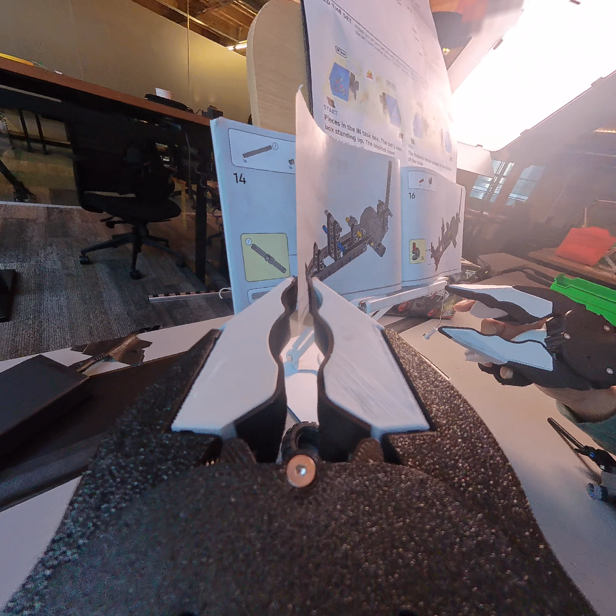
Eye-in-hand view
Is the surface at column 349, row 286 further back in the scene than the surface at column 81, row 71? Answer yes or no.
no

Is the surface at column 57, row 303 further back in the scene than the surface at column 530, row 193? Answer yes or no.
no

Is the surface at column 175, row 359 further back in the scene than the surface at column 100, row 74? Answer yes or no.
no

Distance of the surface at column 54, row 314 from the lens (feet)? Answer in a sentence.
The surface at column 54, row 314 has a depth from the camera of 4.4 ft.

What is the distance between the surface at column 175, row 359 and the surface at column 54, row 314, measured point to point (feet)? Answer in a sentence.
Going straight from the surface at column 175, row 359 to the surface at column 54, row 314 covers 4.9 ft.

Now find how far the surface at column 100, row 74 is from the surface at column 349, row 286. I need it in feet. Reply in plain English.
Straight-line distance, the surface at column 349, row 286 to the surface at column 100, row 74: 11.9 ft.

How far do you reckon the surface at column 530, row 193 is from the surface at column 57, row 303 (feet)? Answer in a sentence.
The estimated distance from the surface at column 57, row 303 to the surface at column 530, row 193 is 16.7 ft.

